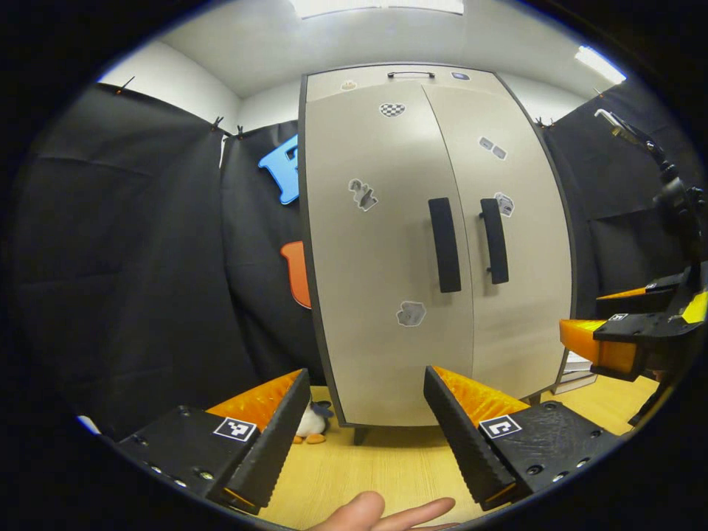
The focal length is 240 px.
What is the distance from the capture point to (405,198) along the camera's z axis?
12.71 inches

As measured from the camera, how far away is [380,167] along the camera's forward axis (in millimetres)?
331

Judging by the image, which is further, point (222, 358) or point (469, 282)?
point (222, 358)

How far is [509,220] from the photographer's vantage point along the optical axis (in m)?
0.286

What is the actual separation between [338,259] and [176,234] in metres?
0.483

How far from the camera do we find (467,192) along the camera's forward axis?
299 mm

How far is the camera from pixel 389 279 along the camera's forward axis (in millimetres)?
335

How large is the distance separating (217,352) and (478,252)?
65.4 centimetres

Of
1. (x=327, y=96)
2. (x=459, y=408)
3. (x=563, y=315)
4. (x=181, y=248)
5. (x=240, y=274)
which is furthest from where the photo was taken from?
(x=240, y=274)

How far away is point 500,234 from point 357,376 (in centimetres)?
33.7

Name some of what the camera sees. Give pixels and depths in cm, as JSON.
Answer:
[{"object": "beige shoe cabinet", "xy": [381, 258], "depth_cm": 33.7}, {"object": "small penguin toy", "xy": [309, 423], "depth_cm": 44.3}]

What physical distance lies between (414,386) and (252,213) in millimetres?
775

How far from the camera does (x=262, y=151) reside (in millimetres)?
817

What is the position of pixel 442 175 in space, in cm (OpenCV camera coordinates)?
(12.8, -15.1, 30.7)

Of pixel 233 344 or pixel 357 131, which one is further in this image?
pixel 233 344

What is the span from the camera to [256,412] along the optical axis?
0.082 m

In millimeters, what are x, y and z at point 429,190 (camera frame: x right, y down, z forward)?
(108, -124, 313)

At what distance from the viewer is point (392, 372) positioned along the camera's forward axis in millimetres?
340
